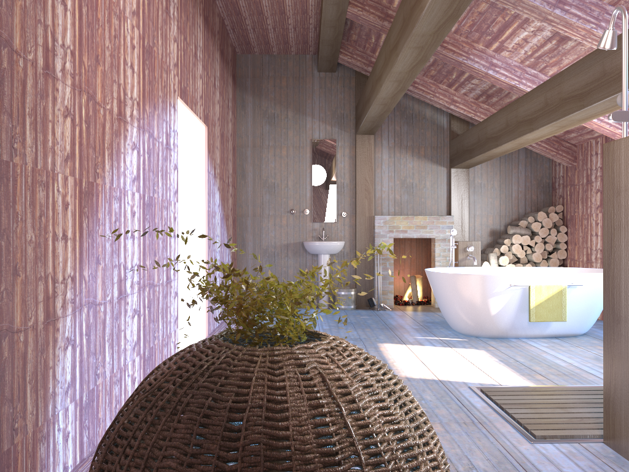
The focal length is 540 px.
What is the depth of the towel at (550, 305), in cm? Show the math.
Endpoints: (529, 303), (566, 303)
Physical size ≈ 35.7 cm
Apparent size = 566 - 529 = 37 px
Distance from the camera = focal length · physical size / apparent size = 540 · 35.7 / 37 = 521.0 cm
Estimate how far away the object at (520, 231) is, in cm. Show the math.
Endpoints: (507, 229), (531, 232)
Physical size ≈ 34.0 cm
Apparent size = √((531 - 507)² + (232 - 229)²) = 24 px
Distance from the camera = focal length · physical size / apparent size = 540 · 34.0 / 24 = 765.0 cm
